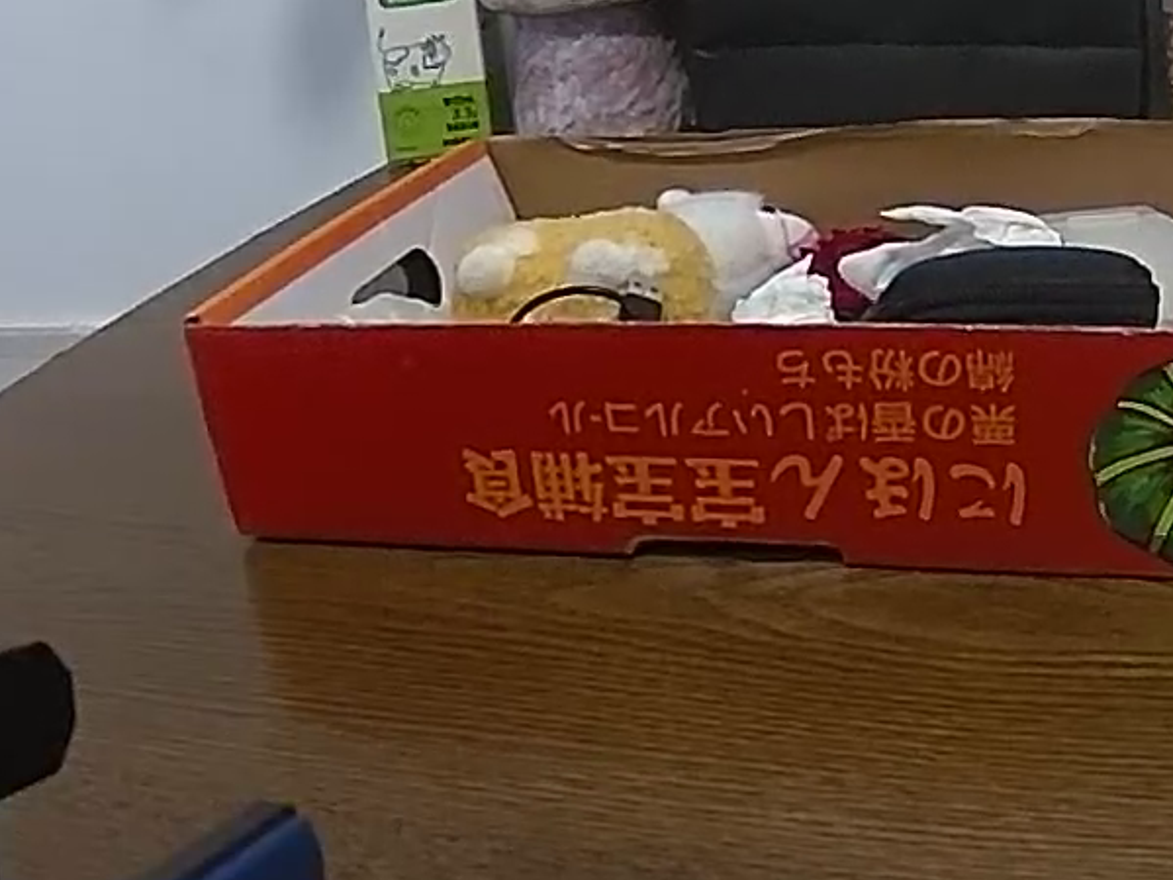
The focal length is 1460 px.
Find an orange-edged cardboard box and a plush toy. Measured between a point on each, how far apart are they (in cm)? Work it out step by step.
Orange-edged cardboard box: pixel (870, 443), depth ~ 37.1 cm
Plush toy: pixel (598, 257), depth ~ 49.0 cm
Gap in the image plane ~ 10.9 cm
Depth gap = 49.0 - 37.1 = 11.9 cm
Distance = sqrt(gap in the image plane**2 + depth gap**2) = sqrt(10.9**2 + 11.9**2) = 16.1 cm
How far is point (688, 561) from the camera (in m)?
0.405
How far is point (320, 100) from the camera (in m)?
1.020
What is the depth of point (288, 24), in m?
1.000
